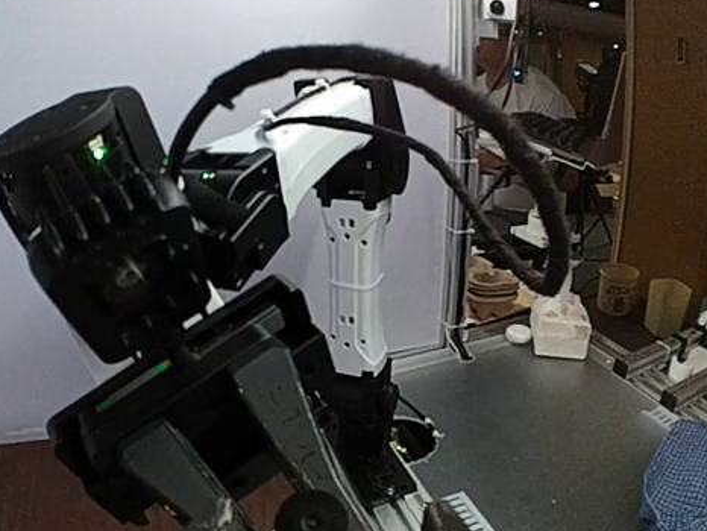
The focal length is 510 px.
what depth is the point at x=671, y=499 at

Approximately 19.4 inches.

Less than 10 inches from the camera: is that where the grey bench located at x=554, y=457 is? (Y/N)

N.

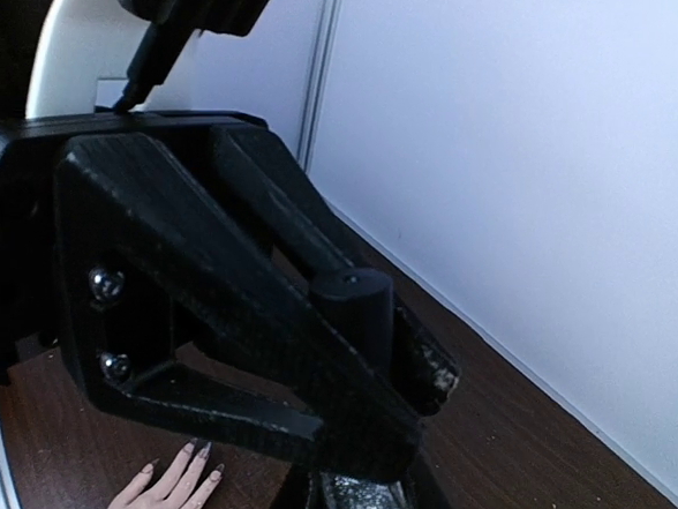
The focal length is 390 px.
what depth is the black cap located at x=354, y=302 at

Approximately 2.4 inches.

Less than 7 inches from the camera: is that where the point at x=76, y=481 is? (Y/N)

N.

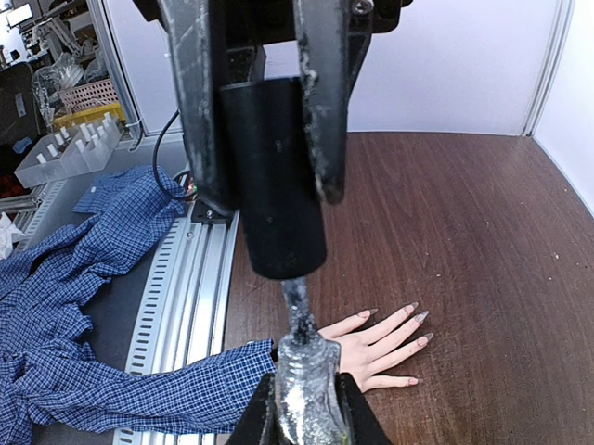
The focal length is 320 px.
what depth is the table located at x=483, y=232 at

Approximately 17.8 inches.

Less than 10 inches from the camera: is that where the point at x=533, y=217 is? (Y/N)

N.

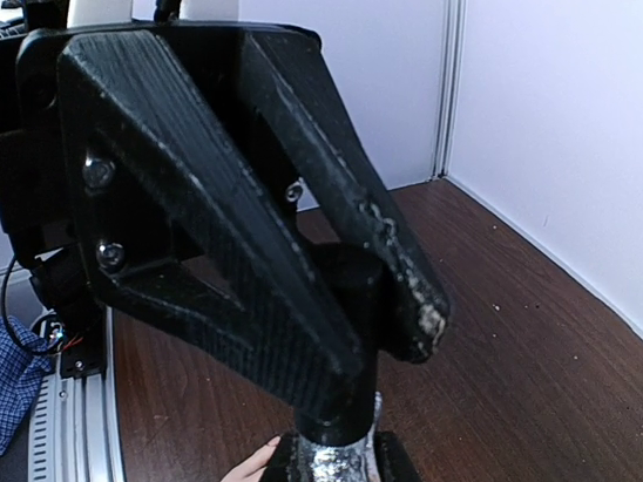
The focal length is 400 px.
what depth is the black cap located at x=354, y=283 at

Approximately 2.1 inches.

Less than 35 inches from the camera: is that where the point at x=162, y=366 is? (Y/N)

Y.

